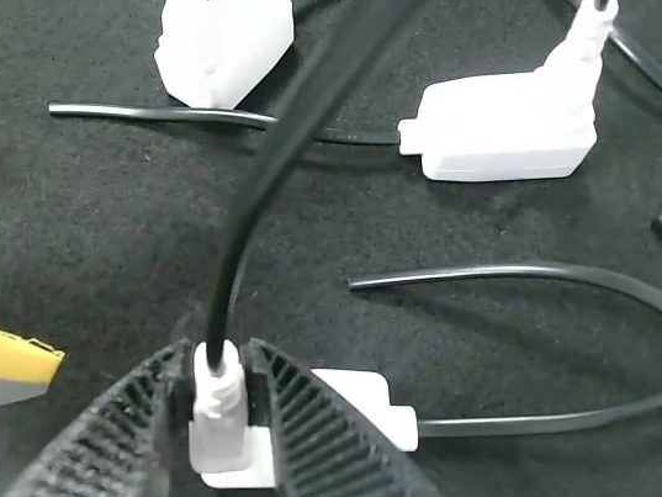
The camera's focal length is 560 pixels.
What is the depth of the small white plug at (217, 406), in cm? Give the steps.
Actual size ≈ 1.2 cm
Edge pixels: (193, 408), (246, 405)
Size in the image = √((246 − 193)² + (408 − 405)²) = 53 px
Distance from the camera = focal length × actual size / size in the image = 560 × 1.2 / 53 = 12.7 cm
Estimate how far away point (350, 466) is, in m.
0.09
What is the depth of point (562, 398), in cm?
15.5
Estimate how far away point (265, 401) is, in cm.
11.9
